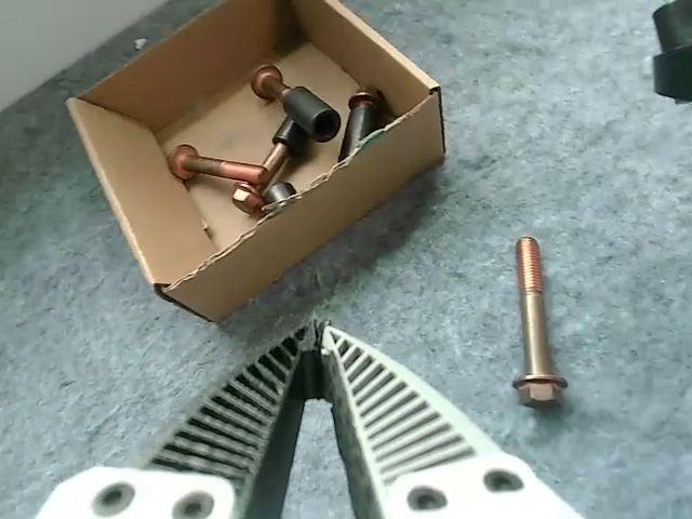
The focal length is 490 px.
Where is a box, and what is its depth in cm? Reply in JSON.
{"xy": [119, 184], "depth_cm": 24.3}
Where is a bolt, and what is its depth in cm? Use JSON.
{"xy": [529, 320], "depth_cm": 20.4}
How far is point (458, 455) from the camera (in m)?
0.083
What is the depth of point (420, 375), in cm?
21.5
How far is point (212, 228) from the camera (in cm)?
27.8
